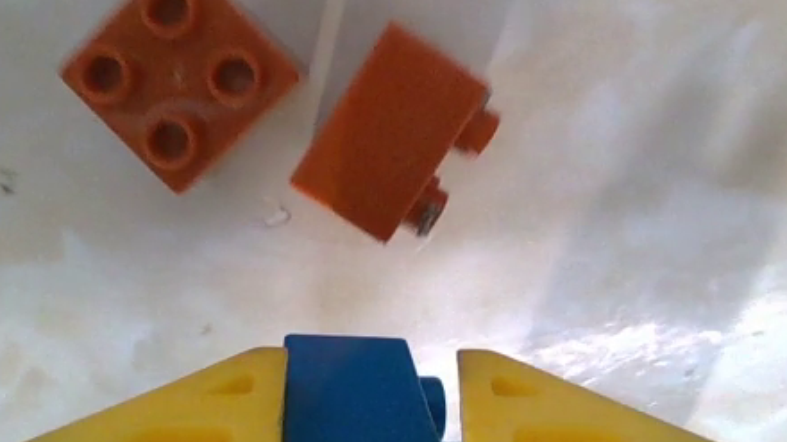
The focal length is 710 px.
which way should the orange brick at (181, 70) move sideways to be horizontally centered in the image? one word please. Right
Is the orange brick at (181, 70) more than 0.044 m wide? No
